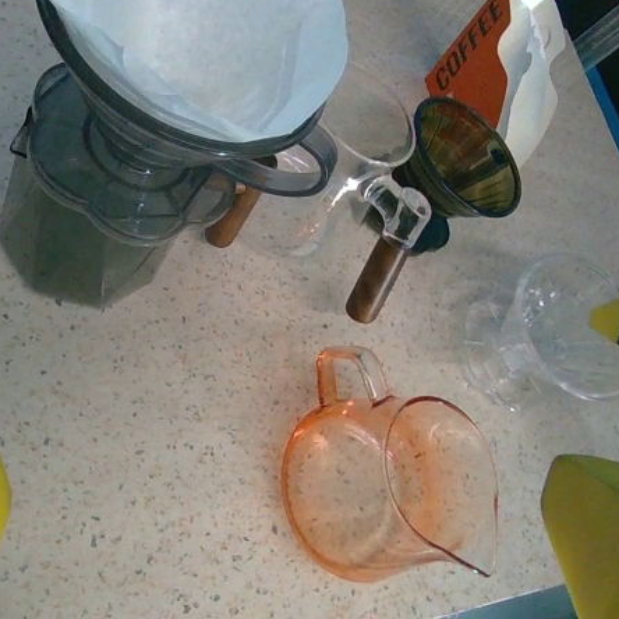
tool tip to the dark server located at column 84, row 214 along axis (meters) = 0.142
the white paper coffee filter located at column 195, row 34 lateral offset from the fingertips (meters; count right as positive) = -0.031
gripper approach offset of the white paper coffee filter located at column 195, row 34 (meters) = 0.157
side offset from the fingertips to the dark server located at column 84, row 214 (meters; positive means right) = -0.078
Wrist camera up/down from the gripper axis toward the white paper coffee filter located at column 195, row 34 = up
